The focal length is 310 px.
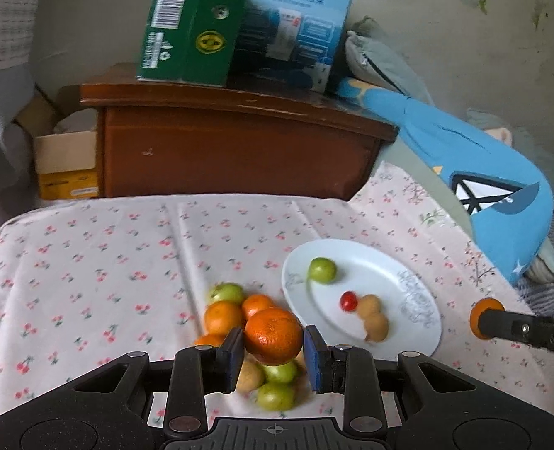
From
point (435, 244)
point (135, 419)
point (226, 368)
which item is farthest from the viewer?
point (435, 244)

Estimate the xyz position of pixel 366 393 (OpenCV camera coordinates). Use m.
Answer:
(0.023, 0.043, 0.069)

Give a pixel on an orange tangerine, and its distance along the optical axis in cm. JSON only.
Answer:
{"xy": [274, 337], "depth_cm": 13.7}

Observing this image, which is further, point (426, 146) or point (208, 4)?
point (426, 146)

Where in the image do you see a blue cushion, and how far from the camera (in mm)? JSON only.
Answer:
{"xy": [482, 171], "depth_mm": 355}

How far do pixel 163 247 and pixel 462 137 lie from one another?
0.433m

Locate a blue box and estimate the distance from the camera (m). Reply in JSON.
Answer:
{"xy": [297, 27], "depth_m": 0.551}

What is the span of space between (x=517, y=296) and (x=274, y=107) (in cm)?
41.3

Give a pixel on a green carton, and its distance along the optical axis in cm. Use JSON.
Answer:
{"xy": [188, 31], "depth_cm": 31.1}

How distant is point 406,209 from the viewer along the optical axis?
0.470 m

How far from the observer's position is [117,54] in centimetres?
61.1

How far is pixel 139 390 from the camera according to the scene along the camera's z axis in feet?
0.236

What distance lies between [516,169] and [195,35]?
434mm

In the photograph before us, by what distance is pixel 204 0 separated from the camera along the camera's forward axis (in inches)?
11.52

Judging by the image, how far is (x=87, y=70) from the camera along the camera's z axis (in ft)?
1.952

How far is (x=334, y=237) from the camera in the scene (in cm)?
45.3

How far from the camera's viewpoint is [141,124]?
0.364m

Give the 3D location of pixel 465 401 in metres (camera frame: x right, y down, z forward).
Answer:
(0.048, 0.042, 0.057)

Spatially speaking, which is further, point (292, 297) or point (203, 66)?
point (203, 66)

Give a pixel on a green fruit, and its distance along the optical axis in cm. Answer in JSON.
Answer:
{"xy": [322, 269], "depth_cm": 33.9}

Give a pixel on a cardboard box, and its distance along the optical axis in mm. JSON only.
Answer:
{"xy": [64, 163], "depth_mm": 447}

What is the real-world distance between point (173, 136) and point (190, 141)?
26 mm

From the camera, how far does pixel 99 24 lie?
545 millimetres
